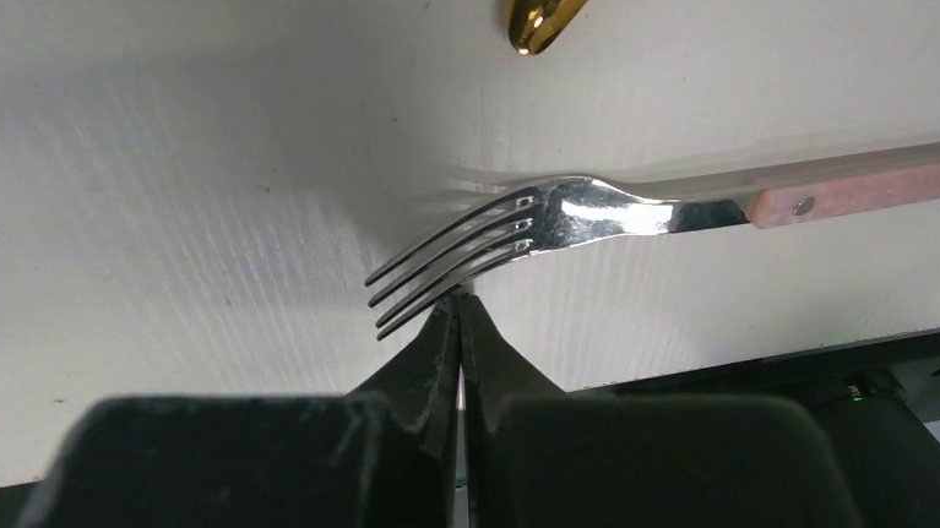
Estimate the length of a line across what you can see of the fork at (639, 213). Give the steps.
True size ≈ 15.2 cm
Edges: (365, 282), (916, 145)
Size in the image = √((916 - 365)² + (282 - 145)²) = 568 px
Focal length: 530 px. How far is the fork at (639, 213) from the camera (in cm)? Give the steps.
Depth = focal length × true size / size in the image = 530 × 15.2 / 568 = 14.2 cm
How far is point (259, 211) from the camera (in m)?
0.119
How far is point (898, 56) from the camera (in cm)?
12.1
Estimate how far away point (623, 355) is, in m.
0.184
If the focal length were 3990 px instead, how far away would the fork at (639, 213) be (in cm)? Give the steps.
Depth = focal length × true size / size in the image = 3990 × 15.2 / 568 = 106.8 cm
